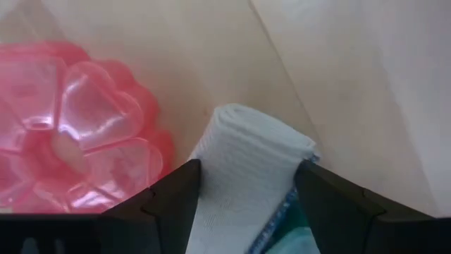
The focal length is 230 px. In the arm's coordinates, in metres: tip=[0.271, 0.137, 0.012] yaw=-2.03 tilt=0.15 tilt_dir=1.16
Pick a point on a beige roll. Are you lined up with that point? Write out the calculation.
Beige roll: pixel (246, 166)
Where the gripper would land: (248, 167)
Gap right in the picture ≈ -0.001 m
Gap up in the picture ≈ 0.004 m
Picture right, in the arm's axes = (cos(yaw), sin(yaw)) = (cos(-2.03), sin(-2.03)) = (-0.443, -0.896)
Picture up, in the arm's axes = (-sin(yaw), cos(yaw)) = (0.896, -0.443)
Move = gap right × picture right + gap up × picture up = -0.001 × (-0.443, -0.896) + 0.004 × (0.896, -0.443) = (0.004, -0.001) m
Goal = tip + move = (0.271, 0.137) + (0.004, -0.001) = (0.275, 0.136) m
Length of the move = √(0.004² + (-0.001)²) = 0.004 m
Lined up (within 0.02 m)? 0.004 < 0.02, so yes
